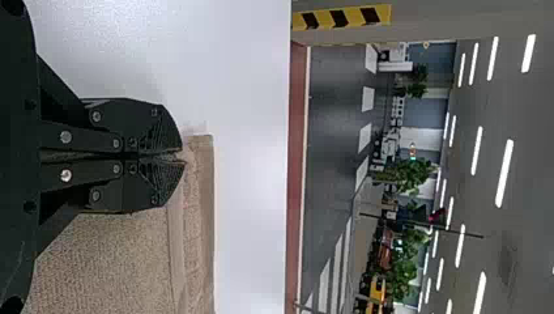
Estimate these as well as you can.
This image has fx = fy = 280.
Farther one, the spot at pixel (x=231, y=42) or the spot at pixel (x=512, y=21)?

The spot at pixel (x=512, y=21).

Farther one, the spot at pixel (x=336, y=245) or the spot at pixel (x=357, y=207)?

The spot at pixel (x=357, y=207).

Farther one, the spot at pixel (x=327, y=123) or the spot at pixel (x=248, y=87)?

The spot at pixel (x=327, y=123).

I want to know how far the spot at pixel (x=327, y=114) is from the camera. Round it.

12 feet.

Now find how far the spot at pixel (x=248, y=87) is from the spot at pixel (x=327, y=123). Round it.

12 feet.

